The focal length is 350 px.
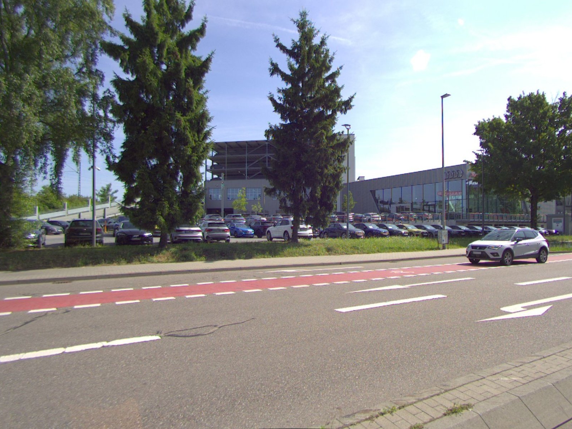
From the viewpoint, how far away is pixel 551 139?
2866cm

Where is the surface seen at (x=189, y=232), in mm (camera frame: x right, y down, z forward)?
(-5565, 1020, 20519)

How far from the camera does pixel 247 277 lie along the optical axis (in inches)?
414

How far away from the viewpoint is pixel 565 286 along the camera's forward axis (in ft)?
27.3

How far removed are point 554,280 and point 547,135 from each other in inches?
1018

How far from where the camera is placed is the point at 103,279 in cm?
1084

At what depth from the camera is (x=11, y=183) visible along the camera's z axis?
13.7m

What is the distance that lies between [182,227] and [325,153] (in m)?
9.00

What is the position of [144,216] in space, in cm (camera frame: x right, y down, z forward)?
(-602, 6, 1523)

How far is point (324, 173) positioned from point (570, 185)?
24.5 metres

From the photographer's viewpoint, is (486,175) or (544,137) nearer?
(544,137)

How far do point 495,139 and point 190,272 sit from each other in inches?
1303

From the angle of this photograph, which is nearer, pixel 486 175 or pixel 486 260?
pixel 486 260

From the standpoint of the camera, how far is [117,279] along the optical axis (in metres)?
10.8

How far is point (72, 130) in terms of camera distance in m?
13.4

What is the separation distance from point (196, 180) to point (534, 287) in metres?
13.7

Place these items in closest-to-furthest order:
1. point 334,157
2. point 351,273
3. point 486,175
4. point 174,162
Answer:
point 351,273
point 174,162
point 334,157
point 486,175

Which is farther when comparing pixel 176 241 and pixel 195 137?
pixel 176 241

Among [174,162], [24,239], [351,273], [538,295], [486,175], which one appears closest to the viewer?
[538,295]

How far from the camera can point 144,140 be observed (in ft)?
48.5

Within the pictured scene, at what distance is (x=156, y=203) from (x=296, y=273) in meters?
7.14

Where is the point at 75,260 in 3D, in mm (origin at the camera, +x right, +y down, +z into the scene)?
(-7943, 1667, 13560)

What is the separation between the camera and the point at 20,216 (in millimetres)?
15635
